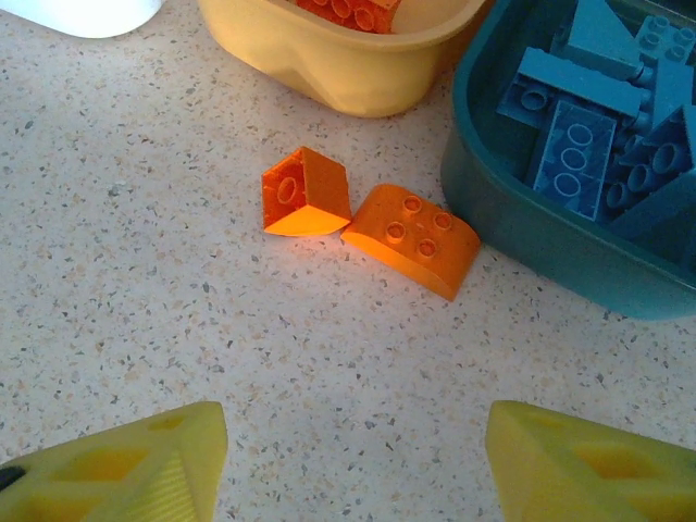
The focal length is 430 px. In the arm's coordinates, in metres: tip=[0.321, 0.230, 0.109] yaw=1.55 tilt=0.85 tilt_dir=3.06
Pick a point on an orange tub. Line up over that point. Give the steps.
Orange tub: pixel (348, 56)
Spot straight below the gripper: (338, 432)
Offset right in the image: about 0.001 m
Offset up in the image: about 0.149 m
Image right, in the arm's axes = (cos(yaw), sin(yaw)) = (cos(1.55), sin(1.55)) = (0.021, 1.000)
Image up, in the arm's axes = (-sin(yaw), cos(yaw)) = (-1.000, 0.021)
Move = offset right * image right + offset up * image up = 0.001 * (0.021, 1.000) + 0.149 * (-1.000, 0.021) = (-0.149, 0.004) m
Goal = tip + move = (0.321, 0.230) + (-0.149, 0.004) = (0.172, 0.234) m
Distance to move = sqrt((-0.149)^2 + 0.004^2) = 0.149 m
Lined up before the move (within 0.02 m)? 0.149 >= 0.02, so no
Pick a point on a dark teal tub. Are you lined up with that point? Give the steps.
Dark teal tub: pixel (566, 240)
Spot straight below the gripper: (338, 432)
Offset right in the image: about 0.085 m
Offset up in the image: about 0.068 m
Image right, in the arm's axes = (cos(yaw), sin(yaw)) = (cos(1.55), sin(1.55)) = (0.021, 1.000)
Image up, in the arm's axes = (-sin(yaw), cos(yaw)) = (-1.000, 0.021)
Move = offset right * image right + offset up * image up = 0.085 * (0.021, 1.000) + 0.068 * (-1.000, 0.021) = (-0.066, 0.086) m
Goal = tip + move = (0.321, 0.230) + (-0.066, 0.086) = (0.255, 0.316) m
Distance to move = sqrt((-0.066)^2 + 0.086^2) = 0.108 m
Lined up (within 0.02 m)? 0.108 >= 0.02, so no
